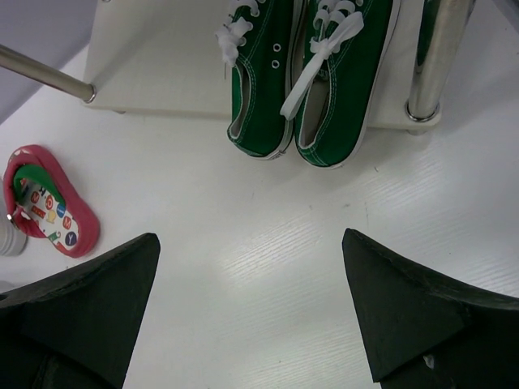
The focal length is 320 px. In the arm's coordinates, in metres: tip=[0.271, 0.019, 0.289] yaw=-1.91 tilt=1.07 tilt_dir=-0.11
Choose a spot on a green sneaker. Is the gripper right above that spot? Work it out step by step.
Green sneaker: pixel (349, 34)
Spot straight below the gripper: (343, 241)
Gap right in the picture ≈ 0.039 m
Gap up in the picture ≈ 0.165 m
Picture right, in the arm's axes = (cos(yaw), sin(yaw)) = (cos(-1.91), sin(-1.91)) = (-0.333, -0.943)
Picture up, in the arm's axes = (-sin(yaw), cos(yaw)) = (0.943, -0.333)
Move = gap right × picture right + gap up × picture up = 0.039 × (-0.333, -0.943) + 0.165 × (0.943, -0.333) = (0.143, -0.092) m
New position = tip + move = (0.271, 0.019) + (0.143, -0.092) = (0.414, -0.073) m
Length of the move = √(0.143² + (-0.092)²) = 0.170 m
Lined up (within 0.02 m)? 0.170 ≥ 0.02, so no
